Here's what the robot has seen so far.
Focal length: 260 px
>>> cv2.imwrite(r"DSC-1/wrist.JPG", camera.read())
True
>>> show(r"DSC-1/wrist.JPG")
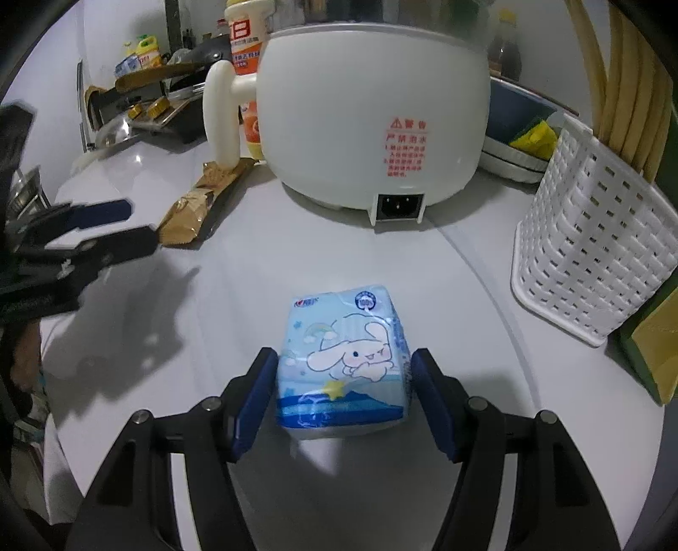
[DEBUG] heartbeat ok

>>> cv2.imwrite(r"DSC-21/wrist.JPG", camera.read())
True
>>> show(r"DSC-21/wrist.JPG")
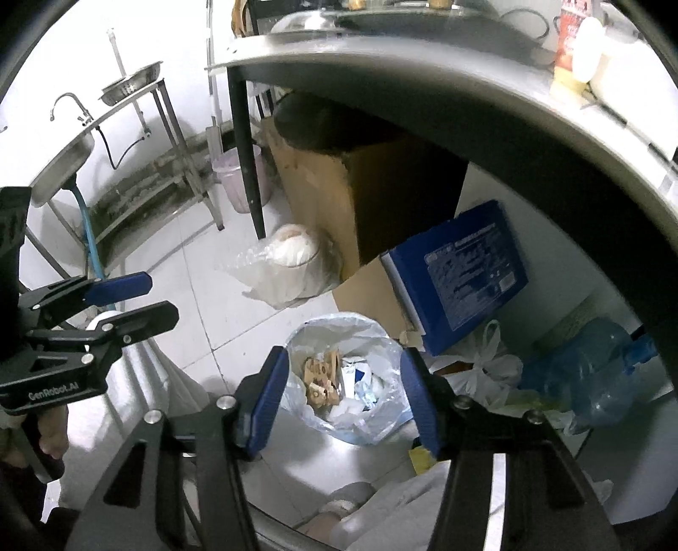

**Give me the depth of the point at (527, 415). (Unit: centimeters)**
6.0cm

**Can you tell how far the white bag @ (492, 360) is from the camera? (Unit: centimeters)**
42.5cm

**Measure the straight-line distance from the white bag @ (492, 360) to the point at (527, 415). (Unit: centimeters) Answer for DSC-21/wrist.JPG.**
44.3cm

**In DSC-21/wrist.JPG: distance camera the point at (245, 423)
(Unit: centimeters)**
6.6cm

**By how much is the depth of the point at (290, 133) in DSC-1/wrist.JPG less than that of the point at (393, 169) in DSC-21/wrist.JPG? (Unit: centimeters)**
37.9cm

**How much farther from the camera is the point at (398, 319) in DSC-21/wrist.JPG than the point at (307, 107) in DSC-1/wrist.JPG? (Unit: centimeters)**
28.1cm

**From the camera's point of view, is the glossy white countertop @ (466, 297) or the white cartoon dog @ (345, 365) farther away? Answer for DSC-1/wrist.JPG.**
The glossy white countertop

